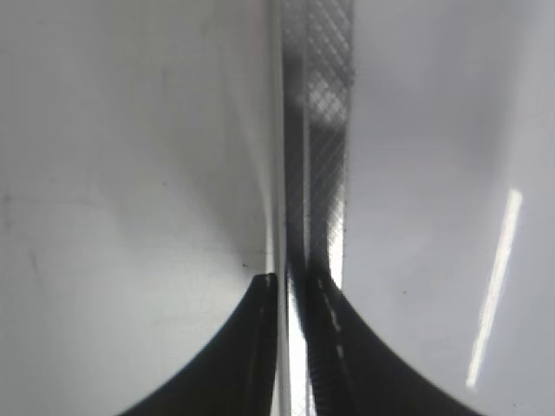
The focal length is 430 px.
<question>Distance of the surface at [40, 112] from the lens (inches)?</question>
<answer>4.1 in.</answer>
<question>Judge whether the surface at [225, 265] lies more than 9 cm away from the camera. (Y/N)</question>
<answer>Y.</answer>
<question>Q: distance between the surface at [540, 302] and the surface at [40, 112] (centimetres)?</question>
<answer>16.2 cm.</answer>
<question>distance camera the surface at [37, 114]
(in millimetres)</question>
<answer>105 mm.</answer>
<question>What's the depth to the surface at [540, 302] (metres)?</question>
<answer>0.145 m.</answer>
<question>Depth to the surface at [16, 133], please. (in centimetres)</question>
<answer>10.6 cm.</answer>
